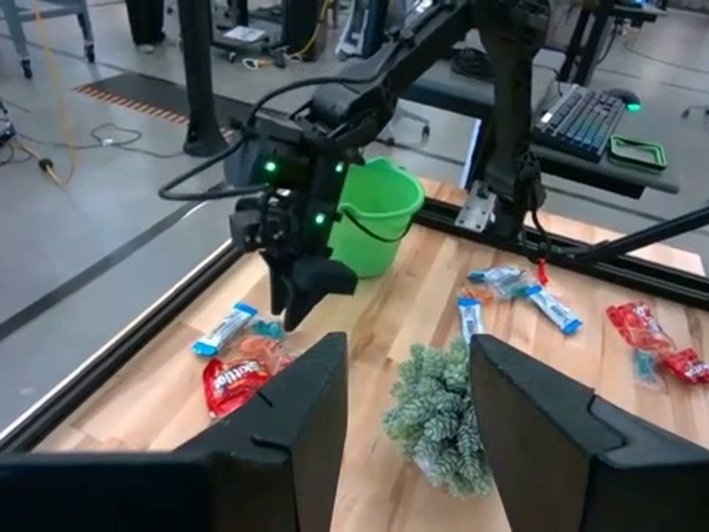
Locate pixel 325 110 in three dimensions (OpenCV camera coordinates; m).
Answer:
(-0.030, -0.162, 0.499)

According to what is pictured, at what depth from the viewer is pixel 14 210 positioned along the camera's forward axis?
2.25 meters

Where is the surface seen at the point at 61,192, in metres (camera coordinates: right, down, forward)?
(-1.453, -0.363, 2.398)

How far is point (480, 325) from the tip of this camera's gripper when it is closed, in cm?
56.4

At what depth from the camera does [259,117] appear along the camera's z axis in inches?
18.10

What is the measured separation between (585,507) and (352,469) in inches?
18.13

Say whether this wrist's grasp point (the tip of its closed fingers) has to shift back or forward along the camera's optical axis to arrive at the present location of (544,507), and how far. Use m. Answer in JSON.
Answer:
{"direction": "back", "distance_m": 0.038}

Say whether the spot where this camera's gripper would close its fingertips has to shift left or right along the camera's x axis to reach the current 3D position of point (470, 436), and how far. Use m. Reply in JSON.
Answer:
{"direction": "right", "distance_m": 0.085}

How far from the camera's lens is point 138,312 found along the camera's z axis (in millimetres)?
1803

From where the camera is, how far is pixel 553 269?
789 mm

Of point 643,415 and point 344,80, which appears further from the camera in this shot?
point 643,415

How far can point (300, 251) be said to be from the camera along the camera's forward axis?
0.53 metres

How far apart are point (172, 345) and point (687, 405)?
0.65 meters

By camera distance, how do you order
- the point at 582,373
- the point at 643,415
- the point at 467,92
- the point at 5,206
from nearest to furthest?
the point at 643,415
the point at 582,373
the point at 467,92
the point at 5,206

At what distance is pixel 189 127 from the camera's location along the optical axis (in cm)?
279.3

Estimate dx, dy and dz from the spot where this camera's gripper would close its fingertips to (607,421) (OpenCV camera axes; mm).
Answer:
(22, 2, -44)

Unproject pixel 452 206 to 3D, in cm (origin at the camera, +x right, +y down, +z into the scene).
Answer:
(18.4, -11.2, 89.3)

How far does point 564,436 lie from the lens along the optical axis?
0.07 metres

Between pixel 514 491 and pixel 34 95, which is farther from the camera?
pixel 34 95

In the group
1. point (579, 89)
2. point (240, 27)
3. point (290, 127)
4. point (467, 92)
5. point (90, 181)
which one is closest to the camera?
point (290, 127)

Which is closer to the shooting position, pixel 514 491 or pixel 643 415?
pixel 514 491

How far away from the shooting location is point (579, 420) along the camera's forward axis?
0.216 feet

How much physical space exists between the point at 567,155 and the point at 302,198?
740mm

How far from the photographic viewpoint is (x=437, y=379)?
17.26 inches

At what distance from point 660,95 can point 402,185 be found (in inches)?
191.82

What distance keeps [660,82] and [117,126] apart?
16.175ft

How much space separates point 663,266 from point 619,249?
0.377 ft
